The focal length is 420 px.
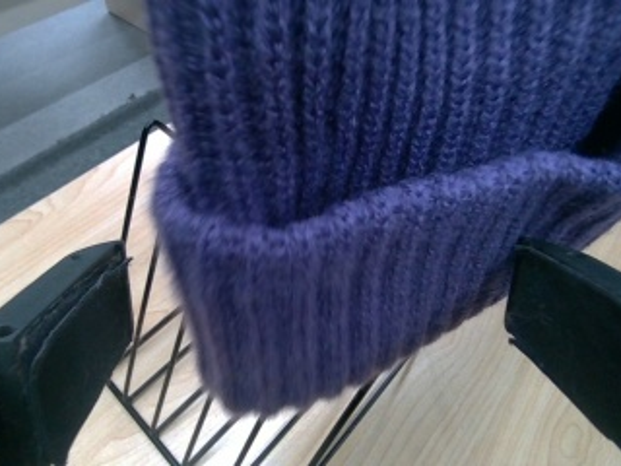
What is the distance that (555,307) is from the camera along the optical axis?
79 millimetres

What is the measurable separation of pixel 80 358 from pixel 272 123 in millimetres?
54

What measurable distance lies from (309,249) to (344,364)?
38 mm

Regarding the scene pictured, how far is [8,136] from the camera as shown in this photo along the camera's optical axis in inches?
49.76

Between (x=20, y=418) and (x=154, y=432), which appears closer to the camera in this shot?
(x=20, y=418)

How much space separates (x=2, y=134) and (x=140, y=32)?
0.73 meters

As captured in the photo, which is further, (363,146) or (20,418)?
(363,146)

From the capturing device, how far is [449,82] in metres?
0.09

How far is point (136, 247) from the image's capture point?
1.208 ft

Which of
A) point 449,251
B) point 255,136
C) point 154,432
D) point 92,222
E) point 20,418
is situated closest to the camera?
point 20,418

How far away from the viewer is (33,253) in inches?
14.02

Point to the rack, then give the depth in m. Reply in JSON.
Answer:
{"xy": [154, 321], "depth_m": 0.327}

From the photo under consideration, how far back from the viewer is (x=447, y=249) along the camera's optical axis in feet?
0.32

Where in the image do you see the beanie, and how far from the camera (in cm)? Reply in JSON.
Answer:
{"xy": [367, 195], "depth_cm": 9.1}

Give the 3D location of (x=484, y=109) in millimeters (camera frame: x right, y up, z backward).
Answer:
(35, 25, -90)

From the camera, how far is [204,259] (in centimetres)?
8.3

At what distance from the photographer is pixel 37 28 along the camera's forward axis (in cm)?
166.7

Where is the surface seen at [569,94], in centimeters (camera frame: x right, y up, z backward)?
(5.5, 3.0, -9.5)

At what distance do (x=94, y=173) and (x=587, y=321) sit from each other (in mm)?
445
